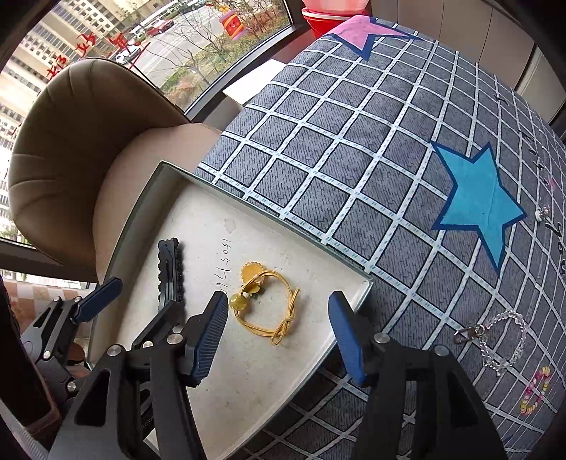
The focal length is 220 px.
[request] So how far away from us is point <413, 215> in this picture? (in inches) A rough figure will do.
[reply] Roughly 6 inches.
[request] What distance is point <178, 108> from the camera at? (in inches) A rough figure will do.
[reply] Roughly 16 inches.
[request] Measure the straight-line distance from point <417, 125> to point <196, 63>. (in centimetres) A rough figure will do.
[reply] Roughly 111 centimetres.
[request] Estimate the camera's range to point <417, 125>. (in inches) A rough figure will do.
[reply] Roughly 6 inches.
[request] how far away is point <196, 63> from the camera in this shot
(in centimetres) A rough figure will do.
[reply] Roughly 75 centimetres.
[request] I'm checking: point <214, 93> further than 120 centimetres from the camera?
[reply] No.
